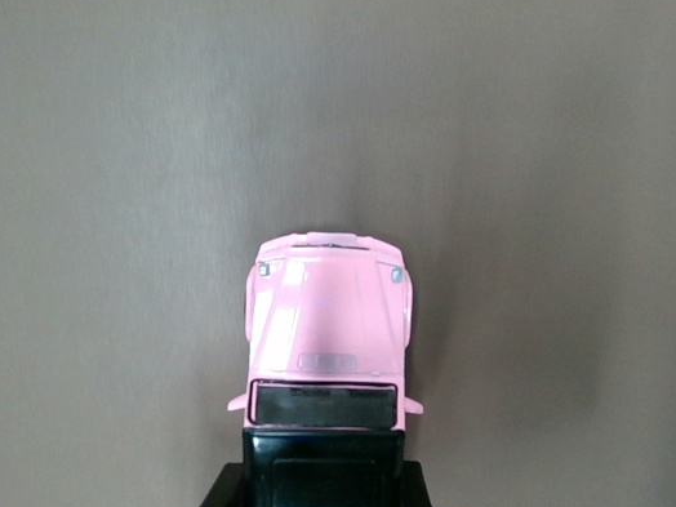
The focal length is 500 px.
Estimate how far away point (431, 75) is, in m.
0.16
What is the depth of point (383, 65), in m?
0.16
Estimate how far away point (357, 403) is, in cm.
13.9
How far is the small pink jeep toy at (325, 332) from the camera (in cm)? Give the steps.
True size ≈ 5.9 cm
Endpoints: (324, 427), (328, 233)
Apparent size = √((328 − 324)² + (427 − 233)²) = 194 px
Depth = focal length × true size / apparent size = 500 × 5.9 / 194 = 15.2 cm
